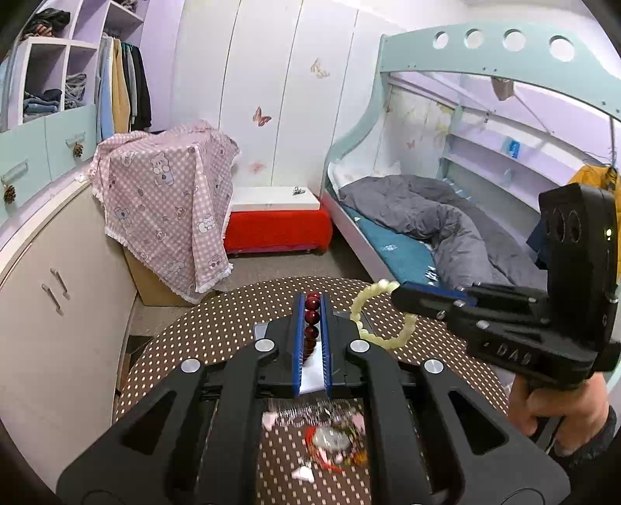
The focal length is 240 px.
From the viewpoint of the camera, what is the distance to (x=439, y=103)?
1.622 meters

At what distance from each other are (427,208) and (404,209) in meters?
0.153

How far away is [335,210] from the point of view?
156.7cm

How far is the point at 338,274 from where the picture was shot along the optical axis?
5.123 ft

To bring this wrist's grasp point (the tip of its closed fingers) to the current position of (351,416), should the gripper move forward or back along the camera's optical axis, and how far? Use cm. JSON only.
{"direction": "forward", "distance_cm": 9.8}

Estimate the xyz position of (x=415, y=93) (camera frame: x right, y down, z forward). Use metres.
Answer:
(0.833, -1.179, 1.534)

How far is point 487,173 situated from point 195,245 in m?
1.992

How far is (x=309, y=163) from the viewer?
5.478 feet

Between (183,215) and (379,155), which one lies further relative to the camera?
(379,155)

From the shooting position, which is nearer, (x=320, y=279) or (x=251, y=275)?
(x=320, y=279)

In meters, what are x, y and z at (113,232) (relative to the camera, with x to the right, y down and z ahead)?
(-0.830, -0.032, 0.748)

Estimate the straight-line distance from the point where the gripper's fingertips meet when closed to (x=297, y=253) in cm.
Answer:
156.5

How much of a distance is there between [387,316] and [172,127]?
156.8 centimetres

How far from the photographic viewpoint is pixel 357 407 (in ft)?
0.797

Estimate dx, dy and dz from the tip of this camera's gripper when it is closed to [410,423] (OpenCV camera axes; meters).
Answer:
(0.026, 0.012, -0.086)

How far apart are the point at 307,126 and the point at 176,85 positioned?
0.939 metres

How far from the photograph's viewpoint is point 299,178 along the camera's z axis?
1716 millimetres

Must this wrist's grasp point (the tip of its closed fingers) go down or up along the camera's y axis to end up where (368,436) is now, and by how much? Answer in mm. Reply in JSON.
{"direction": "down", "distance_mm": 18}

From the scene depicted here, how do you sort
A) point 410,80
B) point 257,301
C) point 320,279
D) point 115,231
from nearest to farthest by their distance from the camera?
point 257,301
point 320,279
point 115,231
point 410,80

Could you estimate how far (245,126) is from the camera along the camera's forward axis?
140.0 centimetres

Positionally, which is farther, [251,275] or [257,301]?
[251,275]

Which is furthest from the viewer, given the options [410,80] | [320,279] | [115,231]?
[410,80]

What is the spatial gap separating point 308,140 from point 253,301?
144.1 cm

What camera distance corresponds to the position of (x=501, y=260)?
0.929m

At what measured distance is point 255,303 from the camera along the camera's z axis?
371 mm

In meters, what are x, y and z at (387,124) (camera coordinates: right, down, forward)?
(0.582, -0.899, 1.635)

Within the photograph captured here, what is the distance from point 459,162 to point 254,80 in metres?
1.732
